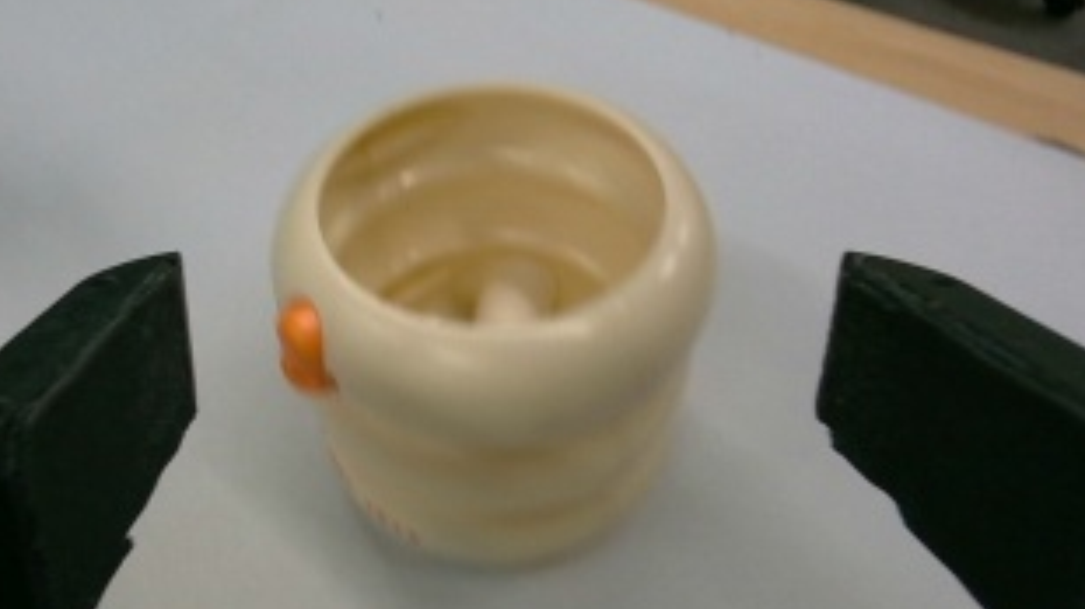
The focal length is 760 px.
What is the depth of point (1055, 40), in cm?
143.9
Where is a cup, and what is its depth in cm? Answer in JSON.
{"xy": [495, 236], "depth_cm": 22.8}
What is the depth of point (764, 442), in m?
0.231
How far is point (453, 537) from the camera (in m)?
0.191
